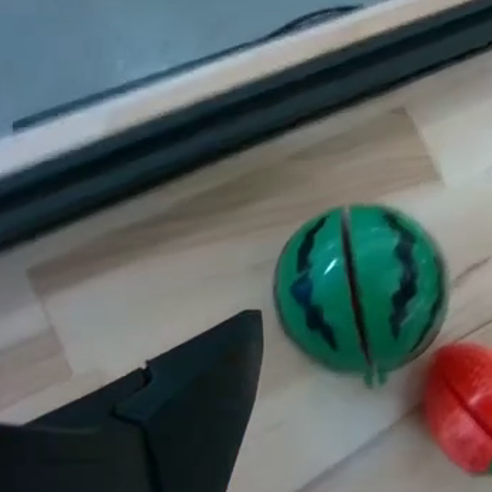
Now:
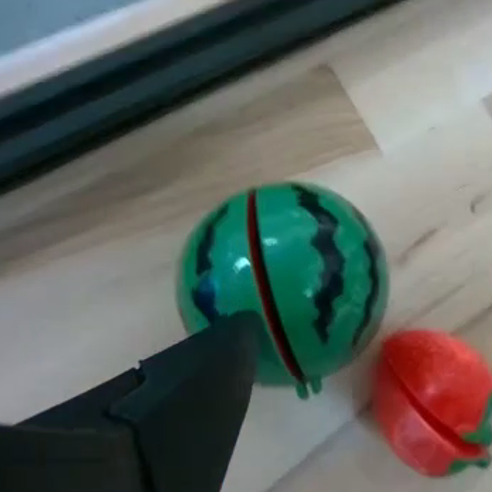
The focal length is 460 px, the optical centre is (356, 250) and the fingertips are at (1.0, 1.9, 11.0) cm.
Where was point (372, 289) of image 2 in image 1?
[438, 297]
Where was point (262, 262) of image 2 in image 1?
[352, 265]
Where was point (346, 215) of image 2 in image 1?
[419, 233]
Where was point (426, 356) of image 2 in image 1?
[476, 366]
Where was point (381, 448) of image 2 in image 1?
[428, 444]
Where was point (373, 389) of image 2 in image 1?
[425, 392]
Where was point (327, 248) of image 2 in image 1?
[405, 258]
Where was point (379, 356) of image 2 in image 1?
[432, 364]
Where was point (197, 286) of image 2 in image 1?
[296, 281]
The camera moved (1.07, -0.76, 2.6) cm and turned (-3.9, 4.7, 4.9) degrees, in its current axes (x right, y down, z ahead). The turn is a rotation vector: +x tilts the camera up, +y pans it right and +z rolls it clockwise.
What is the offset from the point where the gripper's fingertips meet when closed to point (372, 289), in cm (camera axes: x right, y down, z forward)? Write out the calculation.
Same point in image 1: (438, 297)
Lens distortion: small
With the camera's turn undone = (438, 297) rotated by (3.9, -4.7, -4.9) degrees = (402, 260)
Disparity in x = 402 - 372 = 30 px
Pixels from centre = 402 - 356 = 46 px
Depth = (focal length * move right - pixels from centre * move ahead) / disparity = (460 * 1.07 - 46 * 2.6) / 30 = (492.2 - 119.6) / 30 = 372.6 / 30 = 12.4 cm
Right of the camera = (x - centre x) * depth / focal length = (372 - 356) * 12.4 / 460 = 0.4 cm
Down from the camera = (y - centre y) * depth / focal length = (289 - 250) * 12.4 / 460 = 1.1 cm
From the fingertips = (right, down, depth) - fingertips = (0.4, 1.1, 12.4) - (1.0, 1.9, 11.0) = (-0.6, -0.8, 1.4) cm
Between the fingers? no
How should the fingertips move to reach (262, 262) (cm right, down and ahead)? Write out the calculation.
Same point in image 1: (352, 265)
Lens distortion: small
With the camera's turn undone = (352, 265) rotated by (3.9, -4.7, -4.9) degrees = (314, 236)
Disparity in x = 314 - 262 = 52 px
Pixels from centre = 314 - 356 = -42 px
Depth = (focal length * move right - pixels from centre * move ahead) / disparity = (460 * 1.07 - (-42) * 2.6) / 52 = (492.2 - (-109.2)) / 52 = 601.4 / 52 = 11.6 cm
Right of the camera = (x - centre x) * depth / focal length = (262 - 356) * 11.6 / 460 = -2.4 cm
Down from the camera = (y - centre y) * depth / focal length = (262 - 250) * 11.6 / 460 = 0.3 cm
From the fingertips = (right, down, depth) - fingertips = (-2.4, 0.3, 11.6) - (1.0, 1.9, 11.0) = (-3.4, -1.6, 0.6) cm
Between the fingers? maybe
